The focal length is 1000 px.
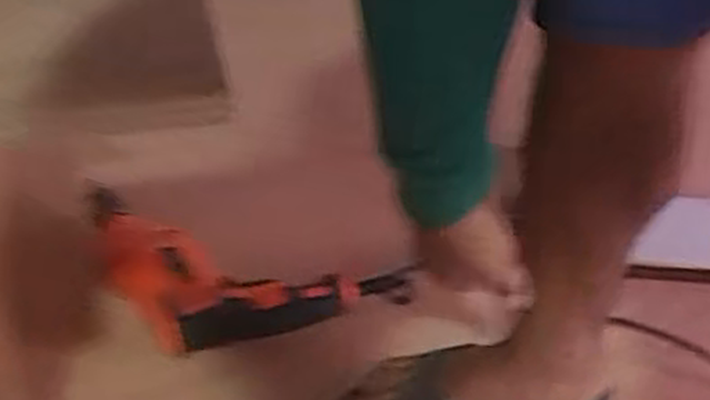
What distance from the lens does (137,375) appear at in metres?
0.958

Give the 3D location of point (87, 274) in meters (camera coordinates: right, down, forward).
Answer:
(-0.299, 0.085, 1.115)

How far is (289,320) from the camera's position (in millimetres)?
959

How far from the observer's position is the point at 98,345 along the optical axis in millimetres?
1028

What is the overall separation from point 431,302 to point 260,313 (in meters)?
0.172

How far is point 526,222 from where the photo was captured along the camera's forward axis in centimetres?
75.1

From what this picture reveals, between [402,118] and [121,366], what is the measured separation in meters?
0.495

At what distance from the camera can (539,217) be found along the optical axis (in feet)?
2.448

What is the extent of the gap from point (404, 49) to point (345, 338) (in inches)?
16.23

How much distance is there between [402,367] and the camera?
0.878 meters

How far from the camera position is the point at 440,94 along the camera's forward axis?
60.6cm

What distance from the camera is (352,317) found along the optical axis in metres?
0.941

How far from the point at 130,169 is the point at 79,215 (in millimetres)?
113

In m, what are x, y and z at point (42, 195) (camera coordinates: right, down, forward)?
(-0.343, -0.003, 1.099)

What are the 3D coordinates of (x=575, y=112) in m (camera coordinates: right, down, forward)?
(0.154, -0.060, 0.701)

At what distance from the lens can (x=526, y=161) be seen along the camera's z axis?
729 millimetres
